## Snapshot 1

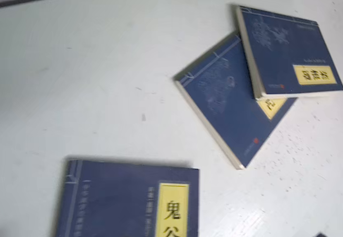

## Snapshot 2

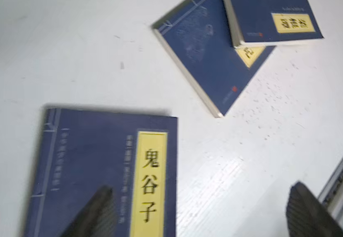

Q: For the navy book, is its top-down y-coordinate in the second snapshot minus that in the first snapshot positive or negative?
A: negative
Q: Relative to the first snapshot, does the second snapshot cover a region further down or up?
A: down
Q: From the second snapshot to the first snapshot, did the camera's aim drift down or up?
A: up
